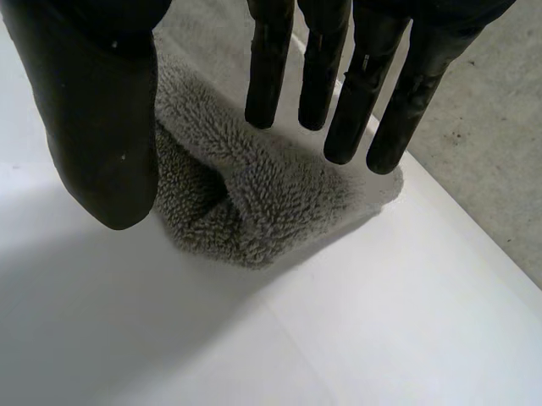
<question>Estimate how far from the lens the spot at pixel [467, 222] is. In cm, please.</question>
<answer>53.7 cm.</answer>
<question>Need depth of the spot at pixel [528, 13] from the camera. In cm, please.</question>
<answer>49.2 cm.</answer>
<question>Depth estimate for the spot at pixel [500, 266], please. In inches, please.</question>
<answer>19.4 in.</answer>
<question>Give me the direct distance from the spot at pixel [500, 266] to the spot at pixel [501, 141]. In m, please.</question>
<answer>0.203 m.</answer>
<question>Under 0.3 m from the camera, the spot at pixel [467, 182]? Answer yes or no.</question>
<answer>No.</answer>
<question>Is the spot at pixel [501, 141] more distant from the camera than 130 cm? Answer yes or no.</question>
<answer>No.</answer>
